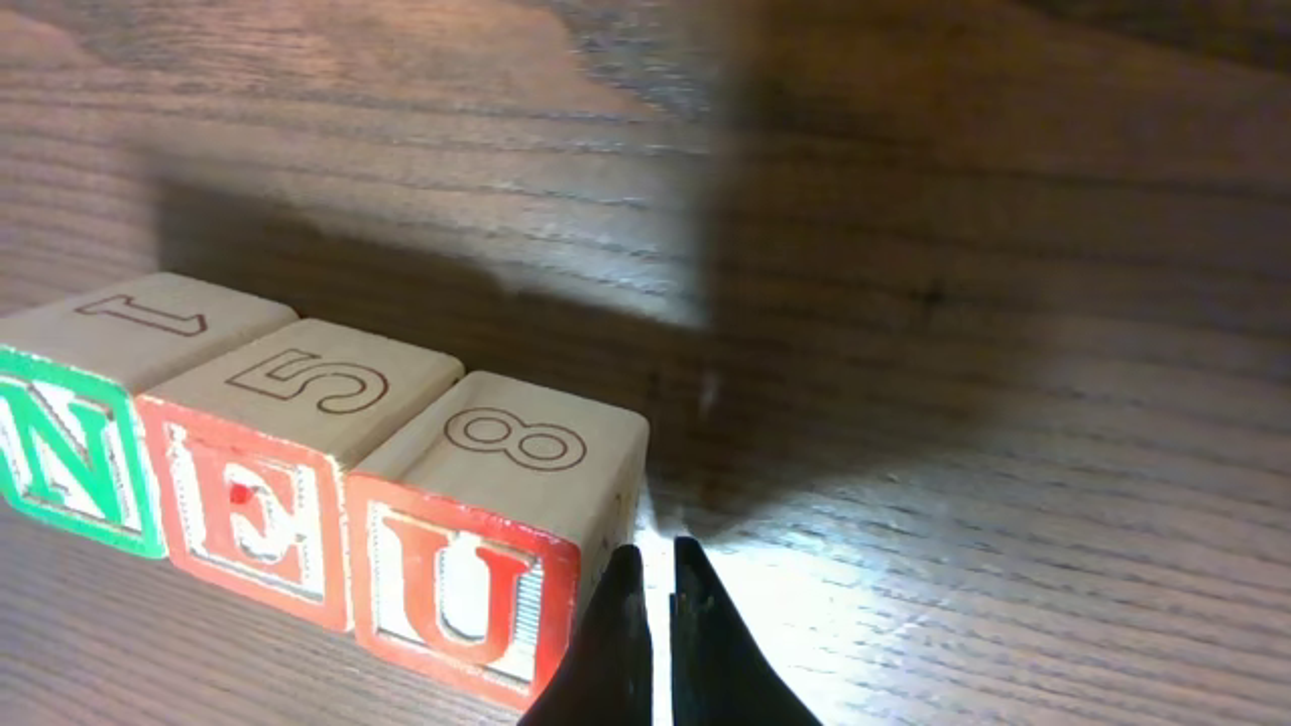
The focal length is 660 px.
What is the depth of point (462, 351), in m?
0.10
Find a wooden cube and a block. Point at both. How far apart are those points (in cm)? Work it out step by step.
Wooden cube: pixel (271, 416), depth ~ 8.1 cm
Block: pixel (95, 345), depth ~ 8.7 cm
Gap in the image plane ~ 2.9 cm
Depth gap = 8.7 - 8.1 = 0.6 cm
Total distance = sqrt(gap in the image plane**2 + depth gap**2) = sqrt(2.9**2 + 0.6**2) = 3.0 cm
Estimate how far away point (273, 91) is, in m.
0.09
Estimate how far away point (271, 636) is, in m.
0.14
